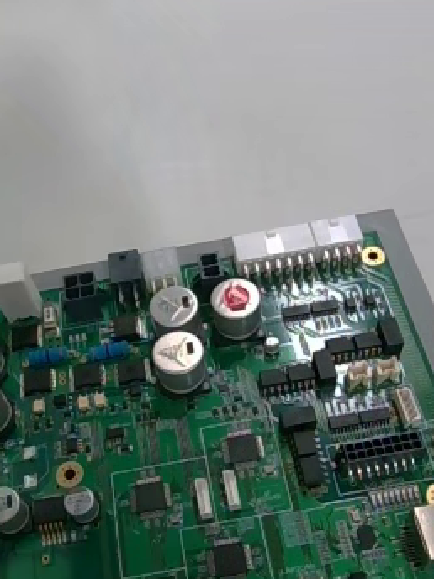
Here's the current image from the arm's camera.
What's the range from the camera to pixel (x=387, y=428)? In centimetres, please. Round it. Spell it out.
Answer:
twenty-two centimetres
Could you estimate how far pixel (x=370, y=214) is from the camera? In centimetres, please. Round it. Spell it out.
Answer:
twenty-eight centimetres
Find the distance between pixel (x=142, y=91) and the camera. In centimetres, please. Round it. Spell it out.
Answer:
fifty-nine centimetres
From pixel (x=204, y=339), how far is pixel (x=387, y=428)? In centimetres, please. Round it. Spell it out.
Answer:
seven centimetres
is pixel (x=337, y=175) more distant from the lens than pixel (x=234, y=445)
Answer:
yes
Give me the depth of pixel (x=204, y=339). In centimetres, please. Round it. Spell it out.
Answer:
twenty-four centimetres
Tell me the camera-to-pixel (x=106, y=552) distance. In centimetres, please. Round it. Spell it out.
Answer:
twenty centimetres
